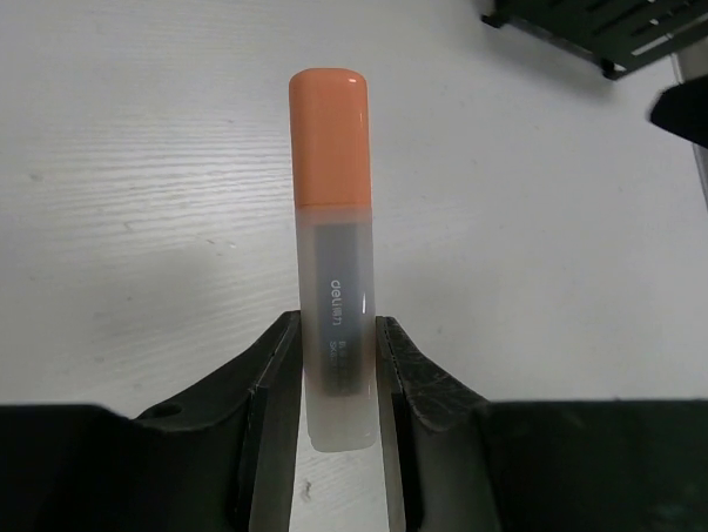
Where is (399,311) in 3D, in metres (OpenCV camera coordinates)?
(0.029, 0.029, 0.289)

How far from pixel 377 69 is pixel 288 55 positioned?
6.4 cm

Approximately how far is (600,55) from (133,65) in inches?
15.58

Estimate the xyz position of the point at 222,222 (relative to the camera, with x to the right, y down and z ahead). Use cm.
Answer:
(-6.8, -2.2, 24.0)

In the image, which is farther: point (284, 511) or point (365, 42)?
point (365, 42)

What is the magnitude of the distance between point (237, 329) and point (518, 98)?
0.296 meters

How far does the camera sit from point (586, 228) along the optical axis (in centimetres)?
40.3

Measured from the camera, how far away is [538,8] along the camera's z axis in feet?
1.155

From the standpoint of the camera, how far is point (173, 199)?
9.01 inches

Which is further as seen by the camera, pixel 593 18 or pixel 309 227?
pixel 593 18

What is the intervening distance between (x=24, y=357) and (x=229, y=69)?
0.569 ft

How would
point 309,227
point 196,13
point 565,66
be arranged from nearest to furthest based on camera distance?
point 309,227 → point 196,13 → point 565,66

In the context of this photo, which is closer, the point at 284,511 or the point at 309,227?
the point at 284,511

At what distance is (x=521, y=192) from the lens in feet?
1.195

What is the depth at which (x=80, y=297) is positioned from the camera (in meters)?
0.203

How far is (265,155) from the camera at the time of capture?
25.7cm

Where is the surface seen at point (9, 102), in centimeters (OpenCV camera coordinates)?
(-14.9, -7.1, 20.0)

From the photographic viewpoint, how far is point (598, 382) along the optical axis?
382 millimetres

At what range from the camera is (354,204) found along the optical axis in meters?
0.136

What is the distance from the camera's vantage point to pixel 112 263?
8.30 inches

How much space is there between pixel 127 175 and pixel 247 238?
6.4cm

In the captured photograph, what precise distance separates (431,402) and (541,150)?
0.360 m

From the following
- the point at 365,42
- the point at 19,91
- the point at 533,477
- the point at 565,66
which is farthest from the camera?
the point at 565,66
